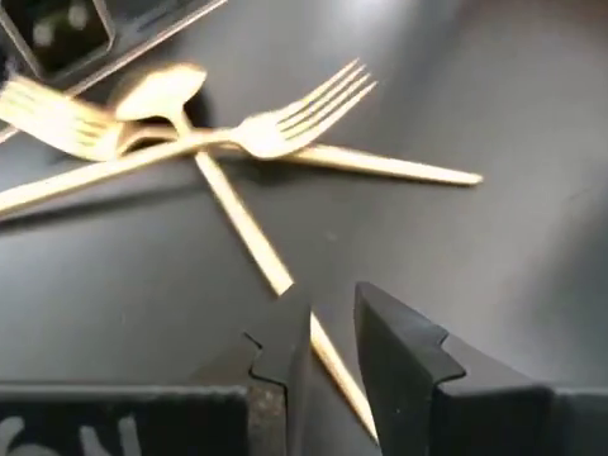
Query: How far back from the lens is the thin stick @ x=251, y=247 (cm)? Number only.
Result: 17.2
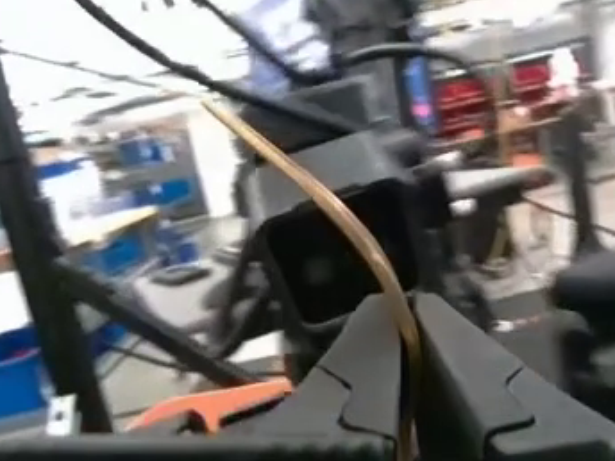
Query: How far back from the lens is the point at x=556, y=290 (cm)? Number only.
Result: 17.3
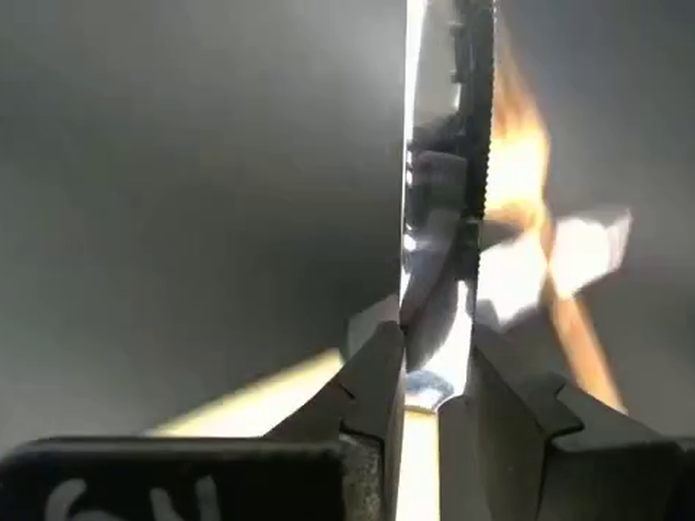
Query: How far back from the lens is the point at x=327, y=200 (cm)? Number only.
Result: 16.5
